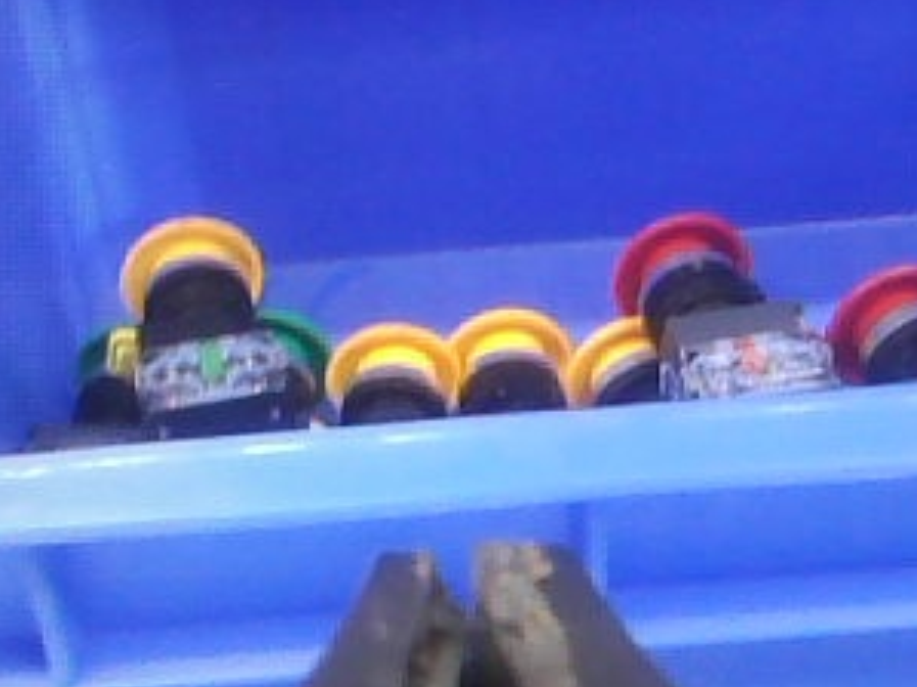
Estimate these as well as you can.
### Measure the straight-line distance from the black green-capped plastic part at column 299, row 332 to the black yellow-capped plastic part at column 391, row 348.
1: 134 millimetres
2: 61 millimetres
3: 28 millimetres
3: 28 millimetres

